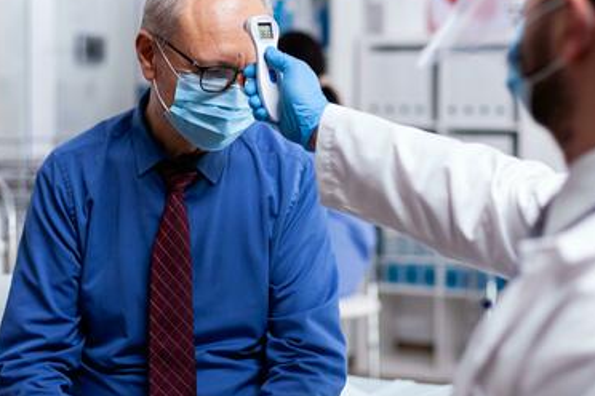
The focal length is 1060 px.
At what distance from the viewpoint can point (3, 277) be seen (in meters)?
2.32

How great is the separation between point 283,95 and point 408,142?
220mm

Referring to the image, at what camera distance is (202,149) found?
1.77 metres

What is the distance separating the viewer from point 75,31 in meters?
4.76

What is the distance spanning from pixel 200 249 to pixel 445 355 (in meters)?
3.08

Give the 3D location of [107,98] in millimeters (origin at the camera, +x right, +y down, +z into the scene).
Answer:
(-898, -474, 5004)

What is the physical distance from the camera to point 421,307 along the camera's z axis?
4.88m

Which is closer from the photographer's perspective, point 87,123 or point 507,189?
point 507,189

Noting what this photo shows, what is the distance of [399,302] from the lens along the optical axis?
16.1 feet

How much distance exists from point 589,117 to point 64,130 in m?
3.94

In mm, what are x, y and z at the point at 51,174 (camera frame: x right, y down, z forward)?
(-405, -38, 1746)

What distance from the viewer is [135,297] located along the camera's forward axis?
5.68 ft

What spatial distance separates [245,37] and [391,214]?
16.2 inches

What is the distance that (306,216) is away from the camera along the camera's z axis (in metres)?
1.83

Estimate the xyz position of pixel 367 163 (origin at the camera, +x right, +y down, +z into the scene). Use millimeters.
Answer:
(102, -51, 1555)

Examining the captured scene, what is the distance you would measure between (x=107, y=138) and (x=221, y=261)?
287mm

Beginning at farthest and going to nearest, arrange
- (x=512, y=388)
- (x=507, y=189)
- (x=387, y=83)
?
(x=387, y=83) > (x=507, y=189) > (x=512, y=388)

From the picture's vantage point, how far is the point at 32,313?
1.69 metres

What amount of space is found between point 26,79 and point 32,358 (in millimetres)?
3085

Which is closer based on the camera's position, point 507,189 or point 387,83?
point 507,189

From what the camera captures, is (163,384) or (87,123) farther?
(87,123)

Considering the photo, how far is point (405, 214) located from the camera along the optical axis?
1.56 m

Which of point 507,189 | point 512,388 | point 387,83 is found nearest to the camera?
point 512,388
